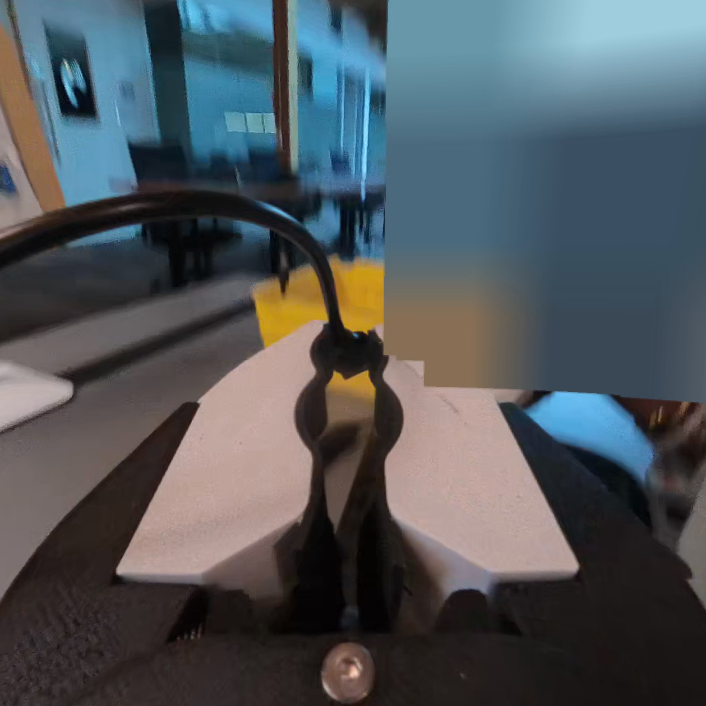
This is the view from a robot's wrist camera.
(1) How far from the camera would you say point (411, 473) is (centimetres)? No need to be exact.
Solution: 8
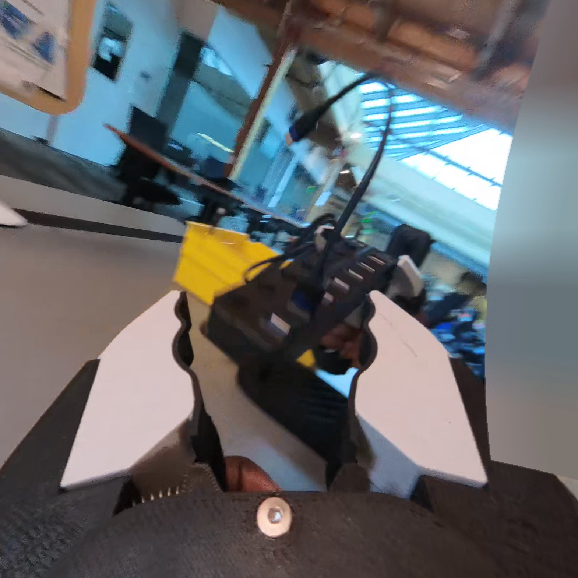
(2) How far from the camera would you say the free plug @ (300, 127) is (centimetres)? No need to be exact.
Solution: 37
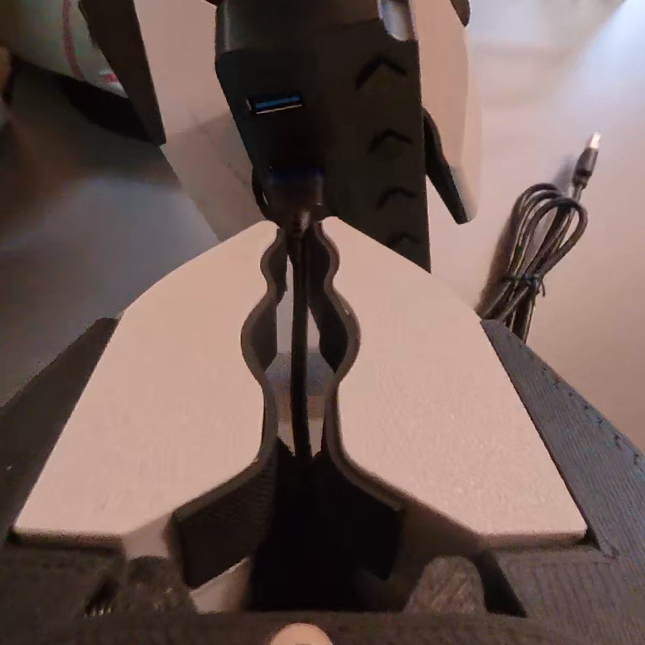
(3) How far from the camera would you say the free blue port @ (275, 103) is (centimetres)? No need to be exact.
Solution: 13
